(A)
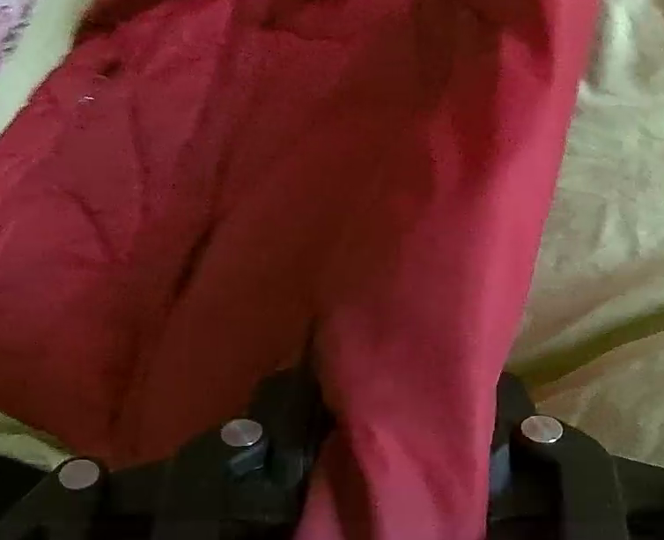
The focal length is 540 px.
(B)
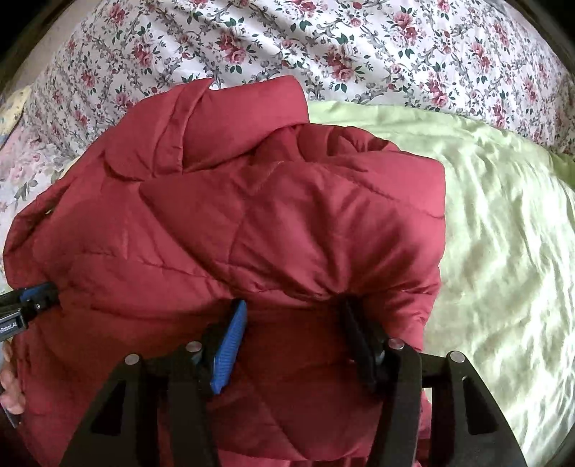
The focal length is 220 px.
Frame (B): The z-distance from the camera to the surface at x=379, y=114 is 9.0 inches.
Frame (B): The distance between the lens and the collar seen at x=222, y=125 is 6.3 inches.
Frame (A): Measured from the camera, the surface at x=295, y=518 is 3.0 inches away.
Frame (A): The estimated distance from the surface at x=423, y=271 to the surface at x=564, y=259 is 3.5 inches.
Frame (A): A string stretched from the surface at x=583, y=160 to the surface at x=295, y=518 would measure 6.0 inches.
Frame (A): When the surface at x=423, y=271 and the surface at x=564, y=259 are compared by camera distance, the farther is the surface at x=564, y=259.
